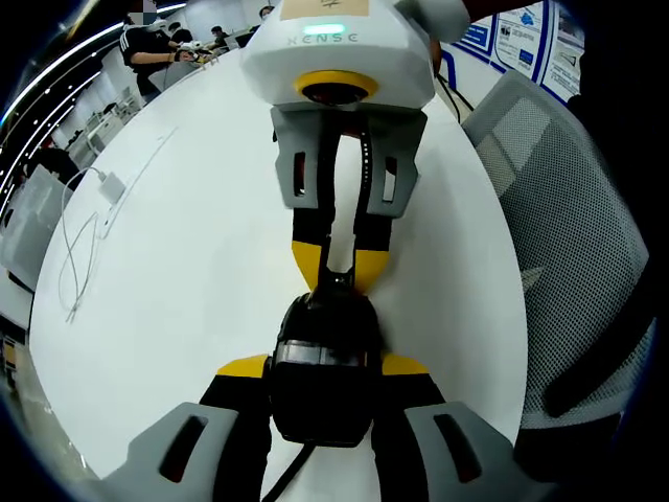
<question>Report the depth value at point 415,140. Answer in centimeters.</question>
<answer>Close to 10.4 cm.</answer>
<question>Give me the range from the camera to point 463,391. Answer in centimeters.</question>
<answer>It's roughly 13.3 cm from the lens.</answer>
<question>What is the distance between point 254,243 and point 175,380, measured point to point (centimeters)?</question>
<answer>I get 15.4 cm.</answer>
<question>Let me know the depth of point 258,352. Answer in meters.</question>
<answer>About 0.154 m.</answer>
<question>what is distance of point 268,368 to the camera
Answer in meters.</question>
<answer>0.091 m, roughly.</answer>
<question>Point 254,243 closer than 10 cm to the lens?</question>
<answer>nope</answer>
